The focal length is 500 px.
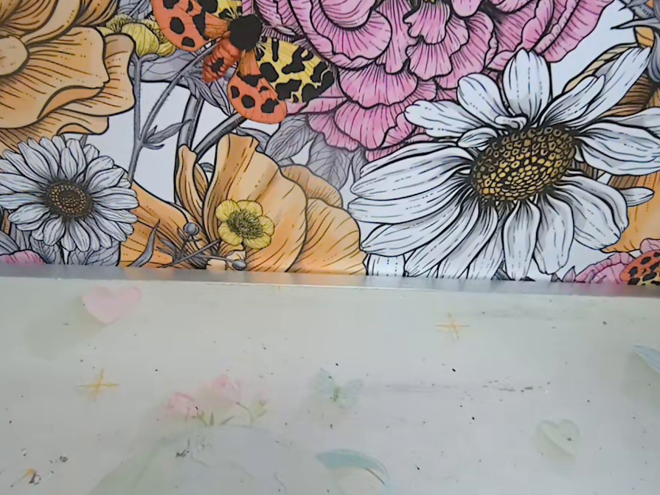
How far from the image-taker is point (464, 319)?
51.3cm

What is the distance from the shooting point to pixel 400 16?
0.426 m

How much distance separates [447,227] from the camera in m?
0.548

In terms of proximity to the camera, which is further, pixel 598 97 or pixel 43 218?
pixel 43 218

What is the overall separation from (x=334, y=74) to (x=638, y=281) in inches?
18.07

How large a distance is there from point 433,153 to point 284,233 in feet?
0.571

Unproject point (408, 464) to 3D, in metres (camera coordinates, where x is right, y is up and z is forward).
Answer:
(0.062, -0.159, 0.376)

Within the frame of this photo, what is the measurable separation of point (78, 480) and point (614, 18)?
0.549 m

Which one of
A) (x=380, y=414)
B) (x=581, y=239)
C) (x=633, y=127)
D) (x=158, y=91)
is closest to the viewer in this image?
(x=380, y=414)

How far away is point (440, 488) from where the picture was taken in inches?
14.28

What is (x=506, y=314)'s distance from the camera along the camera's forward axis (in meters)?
0.525

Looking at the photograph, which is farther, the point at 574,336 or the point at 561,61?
the point at 574,336

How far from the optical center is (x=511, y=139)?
493 mm

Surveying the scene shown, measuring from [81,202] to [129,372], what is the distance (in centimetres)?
17.9

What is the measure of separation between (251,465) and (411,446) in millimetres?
127

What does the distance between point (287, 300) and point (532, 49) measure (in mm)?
315

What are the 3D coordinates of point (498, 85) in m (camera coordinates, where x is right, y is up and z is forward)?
(0.156, 0.137, 0.464)

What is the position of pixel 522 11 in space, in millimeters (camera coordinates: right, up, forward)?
(163, 185, 430)

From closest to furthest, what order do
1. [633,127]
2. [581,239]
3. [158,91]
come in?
[158,91] < [633,127] < [581,239]

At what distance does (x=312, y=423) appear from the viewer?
1.303 ft

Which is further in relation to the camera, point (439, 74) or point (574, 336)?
point (574, 336)

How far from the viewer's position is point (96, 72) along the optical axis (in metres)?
0.437

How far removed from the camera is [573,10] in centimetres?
43.1
